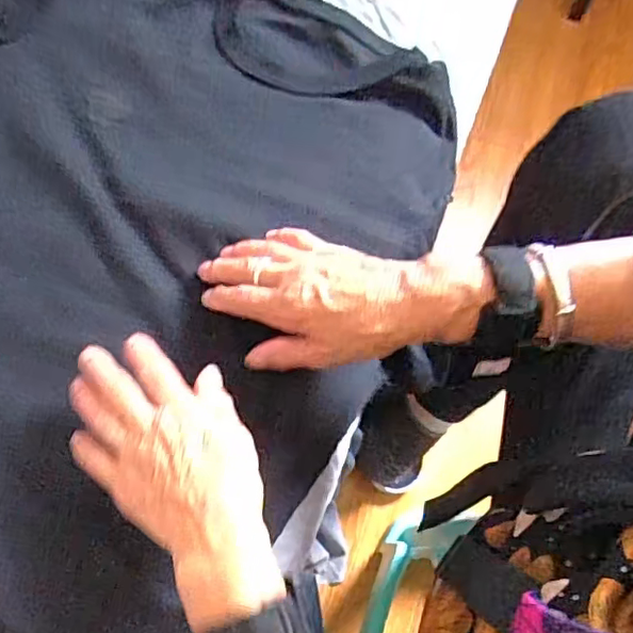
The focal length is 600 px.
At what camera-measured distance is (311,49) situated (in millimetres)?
607

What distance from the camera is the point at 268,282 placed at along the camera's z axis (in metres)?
0.44

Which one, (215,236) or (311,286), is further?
(215,236)

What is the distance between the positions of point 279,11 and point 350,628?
676mm

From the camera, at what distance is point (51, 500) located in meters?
0.38

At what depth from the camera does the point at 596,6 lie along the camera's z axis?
4.274ft

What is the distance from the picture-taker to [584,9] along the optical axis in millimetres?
1288

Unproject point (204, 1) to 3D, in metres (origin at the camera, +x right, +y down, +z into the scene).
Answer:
(-0.112, -0.278, 0.619)

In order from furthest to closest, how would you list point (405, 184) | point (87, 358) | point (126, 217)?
point (405, 184) → point (126, 217) → point (87, 358)

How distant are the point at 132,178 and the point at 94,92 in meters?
0.10

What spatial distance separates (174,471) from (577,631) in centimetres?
21.6

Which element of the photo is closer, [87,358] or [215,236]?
[87,358]

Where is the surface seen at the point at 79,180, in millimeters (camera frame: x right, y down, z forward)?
(-203, -109, 517)

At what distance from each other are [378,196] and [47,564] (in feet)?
1.32

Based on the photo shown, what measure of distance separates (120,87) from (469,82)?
15.80 inches

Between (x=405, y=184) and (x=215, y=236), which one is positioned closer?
(x=215, y=236)

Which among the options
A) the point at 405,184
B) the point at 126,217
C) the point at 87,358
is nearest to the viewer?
the point at 87,358

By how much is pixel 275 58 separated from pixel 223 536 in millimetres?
444

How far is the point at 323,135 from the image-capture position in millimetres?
571

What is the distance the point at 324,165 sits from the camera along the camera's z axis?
562 mm

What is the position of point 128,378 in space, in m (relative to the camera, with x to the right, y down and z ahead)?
(-0.125, 0.042, 0.380)

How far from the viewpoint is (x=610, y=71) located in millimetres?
1400

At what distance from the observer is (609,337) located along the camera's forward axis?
41.6cm
